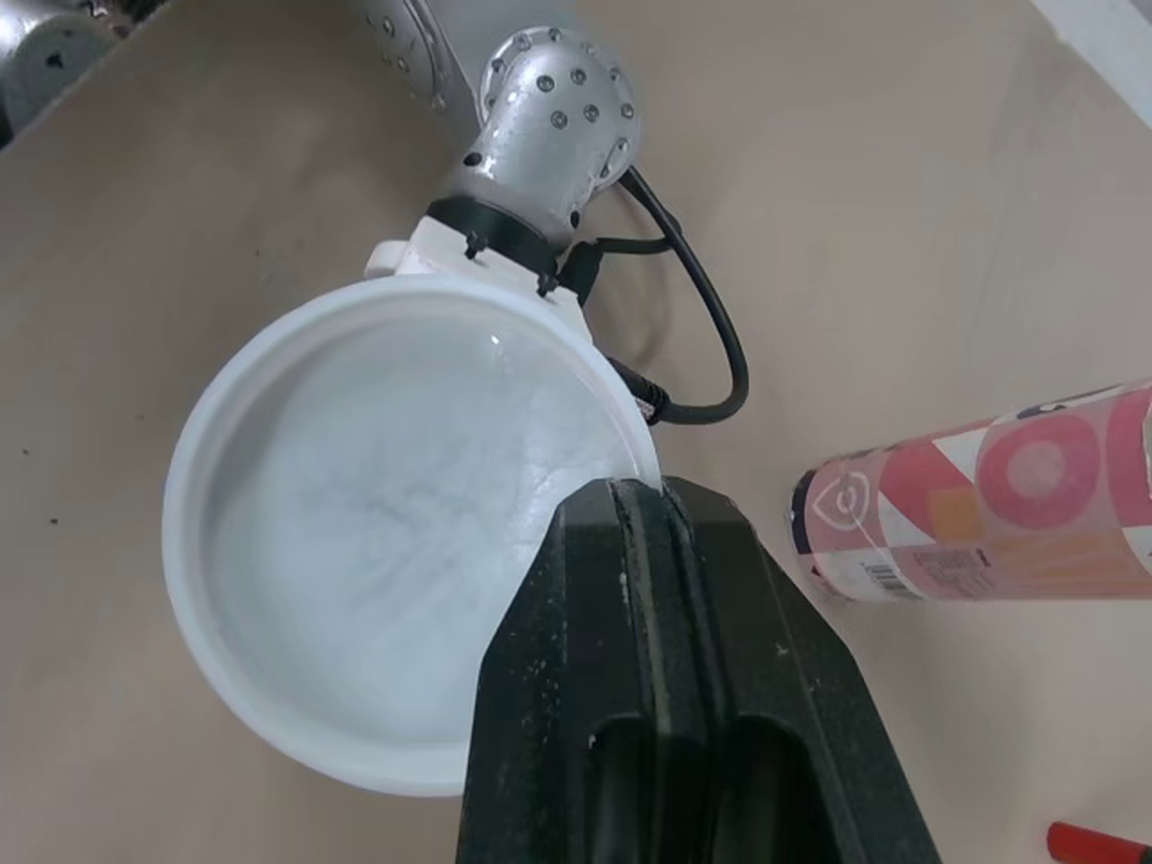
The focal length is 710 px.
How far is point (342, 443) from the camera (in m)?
0.10
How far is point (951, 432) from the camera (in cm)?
26.6
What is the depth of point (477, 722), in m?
0.06
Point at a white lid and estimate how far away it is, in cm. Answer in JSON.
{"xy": [373, 467], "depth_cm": 10.7}
